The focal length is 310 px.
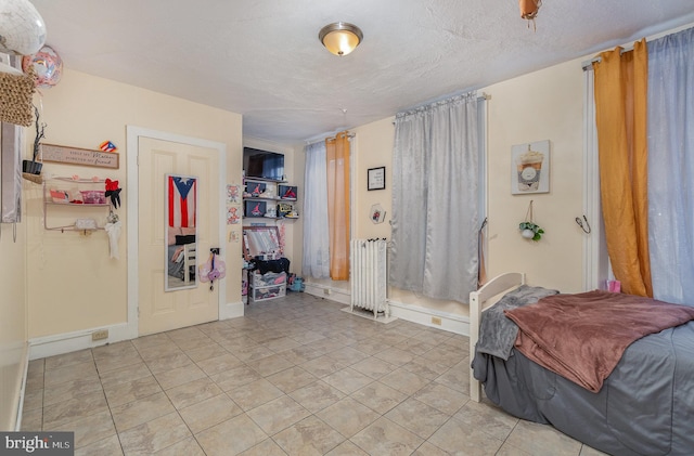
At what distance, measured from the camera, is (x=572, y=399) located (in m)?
1.66

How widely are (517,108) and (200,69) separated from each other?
288 centimetres

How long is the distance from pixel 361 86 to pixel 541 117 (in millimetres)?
1648

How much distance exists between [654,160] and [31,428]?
4.25 meters

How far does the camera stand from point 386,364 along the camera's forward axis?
257 cm

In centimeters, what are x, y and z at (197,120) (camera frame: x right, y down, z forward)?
(-169, -122, 346)

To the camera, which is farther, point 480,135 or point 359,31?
point 480,135

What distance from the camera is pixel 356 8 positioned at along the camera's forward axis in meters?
1.90

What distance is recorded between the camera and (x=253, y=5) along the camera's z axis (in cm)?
190

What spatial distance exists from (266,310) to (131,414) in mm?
2240

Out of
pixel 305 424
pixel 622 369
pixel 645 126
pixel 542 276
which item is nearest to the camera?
pixel 622 369

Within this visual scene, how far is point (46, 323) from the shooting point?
8.61 feet

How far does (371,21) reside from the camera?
203cm

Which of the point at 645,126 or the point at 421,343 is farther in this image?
the point at 421,343

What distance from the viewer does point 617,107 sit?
87.5 inches

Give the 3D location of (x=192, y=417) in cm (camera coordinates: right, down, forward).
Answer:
(-94, 115, 186)

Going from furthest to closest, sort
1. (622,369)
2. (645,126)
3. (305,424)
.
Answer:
1. (645,126)
2. (305,424)
3. (622,369)

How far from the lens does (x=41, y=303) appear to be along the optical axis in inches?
103

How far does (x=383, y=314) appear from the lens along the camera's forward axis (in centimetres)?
386

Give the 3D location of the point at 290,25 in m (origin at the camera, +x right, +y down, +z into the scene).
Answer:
(-0.39, -1.38, 2.08)

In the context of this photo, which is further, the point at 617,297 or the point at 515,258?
the point at 515,258

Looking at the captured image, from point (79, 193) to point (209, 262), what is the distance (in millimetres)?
1353

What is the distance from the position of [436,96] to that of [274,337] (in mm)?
3043
